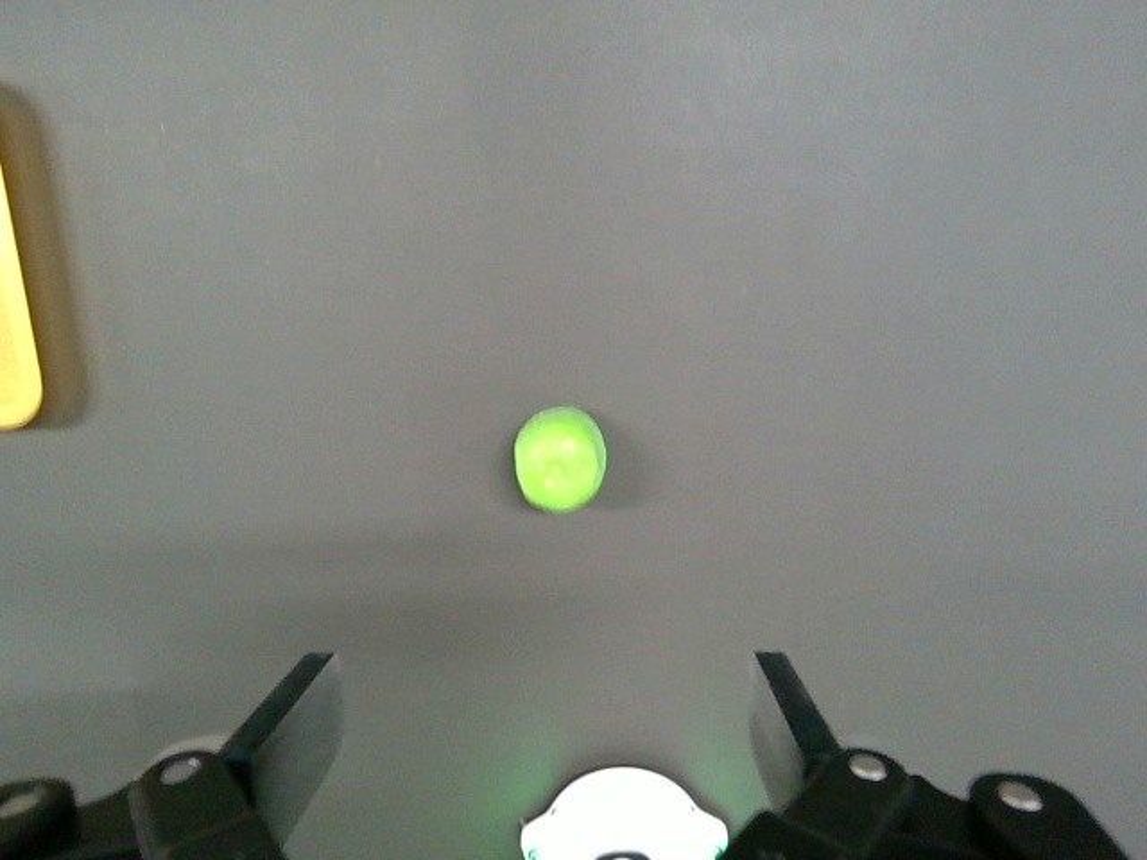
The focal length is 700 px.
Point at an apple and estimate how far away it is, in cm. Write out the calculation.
Position in the image: (560, 457)
Edges: (560, 407), (560, 513)
Apparent span = 513 − 407 = 106 px
True span ≈ 8.0 cm
Distance from the camera = focal length × true span ÷ apparent span = 700 × 8.0 ÷ 106 = 52.8 cm
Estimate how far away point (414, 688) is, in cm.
61.8
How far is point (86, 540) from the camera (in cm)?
59.4
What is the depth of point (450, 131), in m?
0.518
